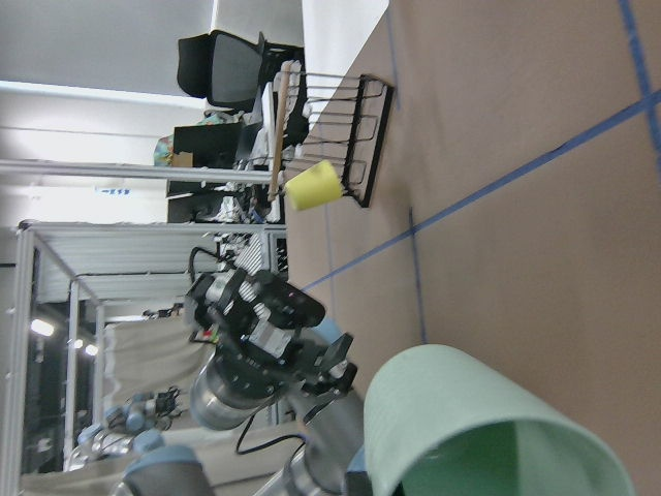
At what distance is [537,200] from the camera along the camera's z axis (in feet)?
1.63

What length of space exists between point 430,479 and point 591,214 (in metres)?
0.32

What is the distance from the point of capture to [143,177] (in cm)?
141.7

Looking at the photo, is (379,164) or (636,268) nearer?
(636,268)

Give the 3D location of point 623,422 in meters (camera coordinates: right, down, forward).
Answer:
(0.247, 0.149, 0.404)

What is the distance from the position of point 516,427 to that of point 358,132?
2.630 feet

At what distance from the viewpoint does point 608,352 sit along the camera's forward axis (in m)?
0.42

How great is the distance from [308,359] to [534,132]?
33.2 cm

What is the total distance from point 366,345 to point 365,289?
109 mm

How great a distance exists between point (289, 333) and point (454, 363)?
0.29 meters

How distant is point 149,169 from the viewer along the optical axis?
141.6 centimetres

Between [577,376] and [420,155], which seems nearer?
[577,376]

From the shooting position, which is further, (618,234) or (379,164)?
(379,164)

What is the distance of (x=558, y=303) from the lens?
1.548 ft

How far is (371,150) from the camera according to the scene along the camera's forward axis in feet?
2.94

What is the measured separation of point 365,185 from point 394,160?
0.396 feet

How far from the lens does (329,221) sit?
1.13m

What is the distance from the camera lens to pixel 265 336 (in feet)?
1.53

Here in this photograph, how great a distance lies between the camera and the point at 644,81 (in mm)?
383

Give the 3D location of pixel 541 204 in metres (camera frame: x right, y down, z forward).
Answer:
(0.216, -0.044, 0.492)

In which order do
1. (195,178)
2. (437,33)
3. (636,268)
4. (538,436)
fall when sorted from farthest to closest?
(195,178)
(437,33)
(636,268)
(538,436)

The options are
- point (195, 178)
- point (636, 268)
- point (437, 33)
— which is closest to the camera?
point (636, 268)

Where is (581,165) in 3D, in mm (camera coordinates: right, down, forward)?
(233, -75, 444)
